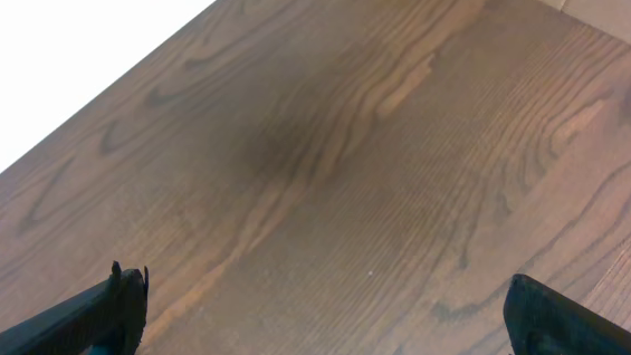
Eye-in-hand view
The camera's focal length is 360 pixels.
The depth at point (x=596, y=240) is 358 mm.
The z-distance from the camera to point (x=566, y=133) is 402 mm.
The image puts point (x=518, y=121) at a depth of 418 mm.
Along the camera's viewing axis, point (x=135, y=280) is 93 mm out.
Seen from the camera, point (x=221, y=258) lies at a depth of 419 mm.
